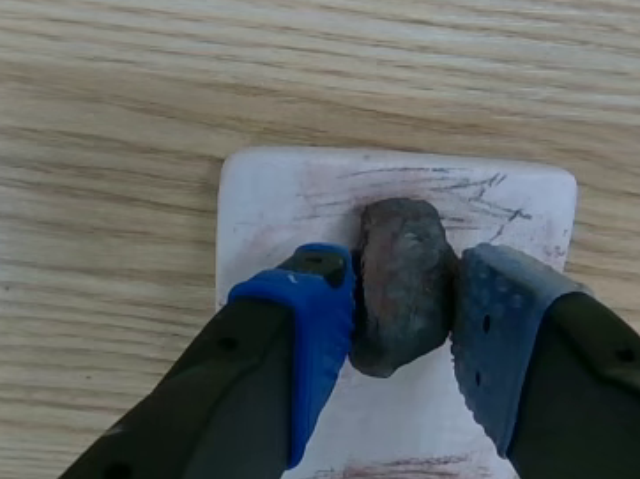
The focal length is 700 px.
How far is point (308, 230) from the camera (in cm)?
12.2
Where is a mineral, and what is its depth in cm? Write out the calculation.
Location: (400, 273)
Opposite edges: (359, 285), (454, 292)
Apparent size = √((454 − 359)² + (292 − 285)²) = 95 px
Actual size ≈ 1.8 cm
Distance = focal length × actual size ÷ apparent size = 700 × 1.8 ÷ 95 = 13.3 cm
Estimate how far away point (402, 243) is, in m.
0.133
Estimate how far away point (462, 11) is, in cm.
11.3
